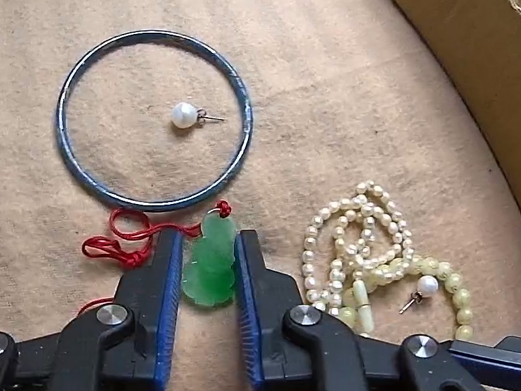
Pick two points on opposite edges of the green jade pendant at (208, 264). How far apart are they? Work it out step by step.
Actual size ≈ 3.0 cm
Endpoints: (207, 307), (211, 213)
Size in the image = √((211 − 207)² + (307 − 213)²) = 94 px
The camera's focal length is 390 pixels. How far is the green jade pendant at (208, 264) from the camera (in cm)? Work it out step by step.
Distance = focal length × actual size / size in the image = 390 × 3.0 / 94 = 12.4 cm
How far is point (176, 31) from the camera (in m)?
0.15
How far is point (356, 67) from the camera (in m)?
0.16
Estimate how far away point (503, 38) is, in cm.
12.3
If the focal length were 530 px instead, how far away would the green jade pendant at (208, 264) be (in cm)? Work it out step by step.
Distance = focal length × actual size / size in the image = 530 × 3.0 / 94 = 16.9 cm
